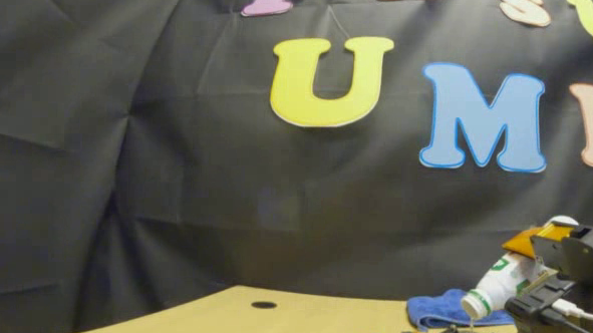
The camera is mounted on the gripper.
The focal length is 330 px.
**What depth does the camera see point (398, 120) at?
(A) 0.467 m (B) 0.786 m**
B

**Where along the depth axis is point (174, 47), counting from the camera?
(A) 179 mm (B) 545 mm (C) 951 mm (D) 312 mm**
C

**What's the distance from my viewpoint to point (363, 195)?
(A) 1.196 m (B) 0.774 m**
B

